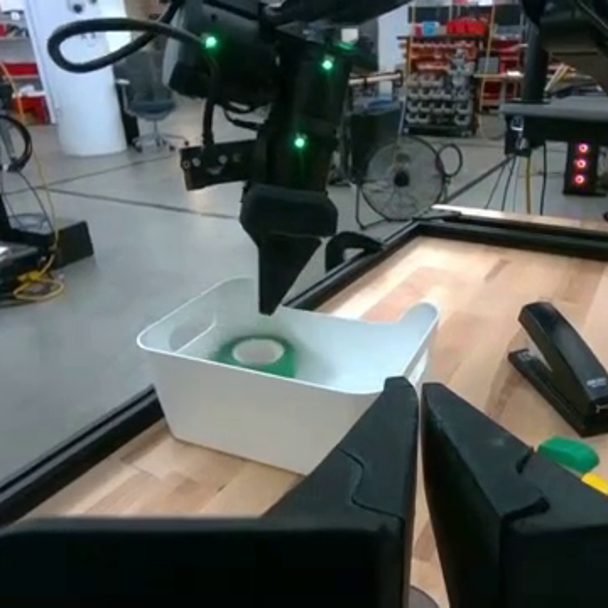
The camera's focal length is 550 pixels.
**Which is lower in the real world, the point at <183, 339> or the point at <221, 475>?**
point at <221, 475>

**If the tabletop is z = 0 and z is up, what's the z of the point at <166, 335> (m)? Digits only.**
0.075

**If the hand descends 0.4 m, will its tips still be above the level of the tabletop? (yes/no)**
no

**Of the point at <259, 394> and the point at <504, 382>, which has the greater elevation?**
point at <259, 394>

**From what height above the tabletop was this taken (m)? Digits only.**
0.268

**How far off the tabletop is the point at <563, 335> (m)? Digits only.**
0.048

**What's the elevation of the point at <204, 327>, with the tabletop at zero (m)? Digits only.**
0.059

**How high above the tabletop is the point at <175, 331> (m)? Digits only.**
0.073

